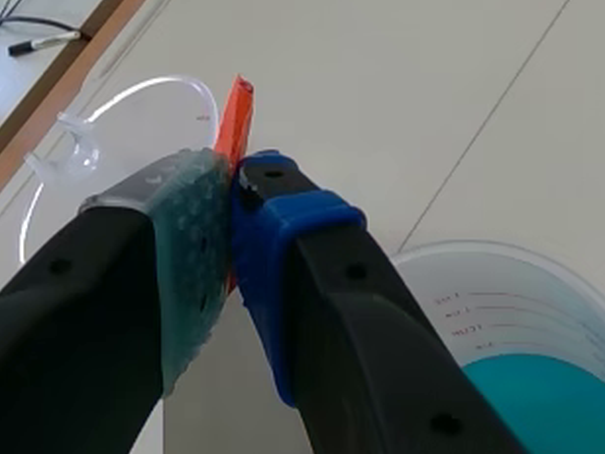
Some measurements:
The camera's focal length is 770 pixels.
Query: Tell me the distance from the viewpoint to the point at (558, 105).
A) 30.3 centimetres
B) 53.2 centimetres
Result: A
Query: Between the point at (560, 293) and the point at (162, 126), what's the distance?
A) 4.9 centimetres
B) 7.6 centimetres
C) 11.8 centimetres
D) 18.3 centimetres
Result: D
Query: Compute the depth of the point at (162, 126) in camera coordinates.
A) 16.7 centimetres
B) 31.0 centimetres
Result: B
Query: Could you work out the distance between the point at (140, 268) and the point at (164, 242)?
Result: 0.8 centimetres.
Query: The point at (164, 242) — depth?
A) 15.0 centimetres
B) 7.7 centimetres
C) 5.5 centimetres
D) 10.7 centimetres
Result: D
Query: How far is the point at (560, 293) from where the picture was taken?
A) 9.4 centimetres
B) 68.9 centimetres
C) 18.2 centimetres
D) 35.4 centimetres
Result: C
